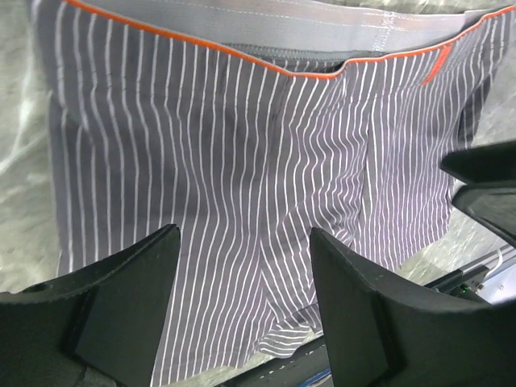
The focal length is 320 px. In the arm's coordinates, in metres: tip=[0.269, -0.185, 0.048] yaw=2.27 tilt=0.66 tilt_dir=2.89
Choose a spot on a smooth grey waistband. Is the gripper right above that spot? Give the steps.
Smooth grey waistband: pixel (285, 24)
Spot straight below the gripper: (210, 198)
Error right in the picture ~ 0.044 m
Error up in the picture ~ 0.085 m
Picture right, in the arm's axes = (cos(yaw), sin(yaw)) = (cos(2.27), sin(2.27)) = (-0.644, 0.765)
Picture up, in the arm's axes = (-sin(yaw), cos(yaw)) = (-0.765, -0.644)
Move = error right * picture right + error up * picture up = 0.044 * (-0.644, 0.765) + 0.085 * (-0.765, -0.644) = (-0.093, -0.021) m
Goal = tip + move = (0.269, -0.185) + (-0.093, -0.021) = (0.176, -0.206) m
Length of the move = sqrt((-0.093)**2 + (-0.021)**2) = 0.095 m
Lined up (within 0.02 m)? 0.095 >= 0.02, so no
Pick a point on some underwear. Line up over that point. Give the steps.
Underwear: pixel (250, 124)
Spot straight below the gripper: (210, 198)
Error right in the picture ~ 0.026 m
Error up in the picture ~ 0.038 m
Picture right, in the arm's axes = (cos(yaw), sin(yaw)) = (cos(2.27), sin(2.27)) = (-0.644, 0.765)
Picture up, in the arm's axes = (-sin(yaw), cos(yaw)) = (-0.765, -0.644)
Move = error right * picture right + error up * picture up = 0.026 * (-0.644, 0.765) + 0.038 * (-0.765, -0.644) = (-0.046, -0.005) m
Goal = tip + move = (0.269, -0.185) + (-0.046, -0.005) = (0.223, -0.190) m
Length of the move = sqrt((-0.046)**2 + (-0.005)**2) = 0.046 m
Lined up before the move (within 0.02 m)? 0.046 >= 0.02, so no
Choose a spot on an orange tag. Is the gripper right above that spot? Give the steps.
Orange tag: pixel (447, 48)
Spot straight below the gripper: (210, 198)
Error right in the picture ~ 0.184 m
Error up in the picture ~ 0.071 m
Picture right, in the arm's axes = (cos(yaw), sin(yaw)) = (cos(2.27), sin(2.27)) = (-0.644, 0.765)
Picture up, in the arm's axes = (-sin(yaw), cos(yaw)) = (-0.765, -0.644)
Move = error right * picture right + error up * picture up = 0.184 * (-0.644, 0.765) + 0.071 * (-0.765, -0.644) = (-0.173, 0.095) m
Goal = tip + move = (0.269, -0.185) + (-0.173, 0.095) = (0.096, -0.090) m
Length of the move = sqrt((-0.173)**2 + 0.095**2) = 0.197 m
Lined up (within 0.02 m)? 0.197 >= 0.02, so no
